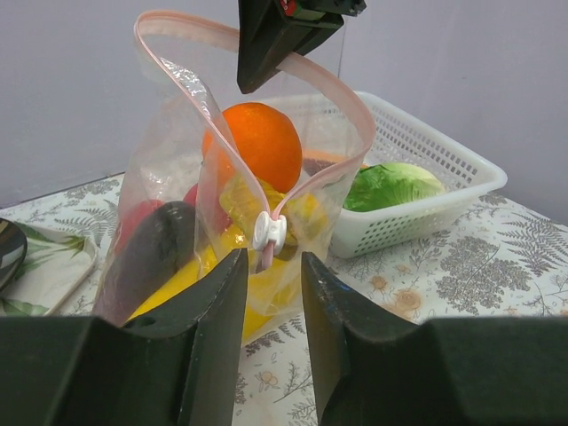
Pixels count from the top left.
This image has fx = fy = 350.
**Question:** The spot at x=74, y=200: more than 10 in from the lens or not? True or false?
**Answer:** true

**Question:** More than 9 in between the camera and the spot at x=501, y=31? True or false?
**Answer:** true

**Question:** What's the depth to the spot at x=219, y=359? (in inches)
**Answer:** 3.1

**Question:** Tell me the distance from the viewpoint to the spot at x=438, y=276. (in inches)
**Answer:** 17.5

